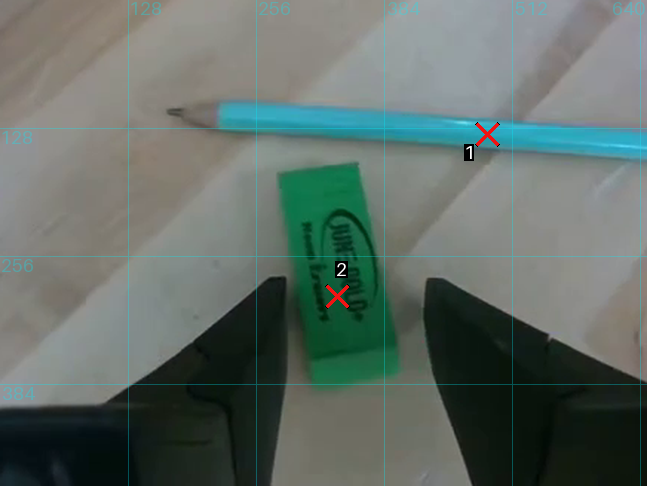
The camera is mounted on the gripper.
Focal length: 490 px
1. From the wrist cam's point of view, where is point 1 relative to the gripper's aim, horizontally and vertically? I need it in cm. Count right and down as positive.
2.9, -3.3
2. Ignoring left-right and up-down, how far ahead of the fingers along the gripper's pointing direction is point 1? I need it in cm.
2.1
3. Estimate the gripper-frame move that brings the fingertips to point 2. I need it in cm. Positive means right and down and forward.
-0.7, -0.3, -0.4
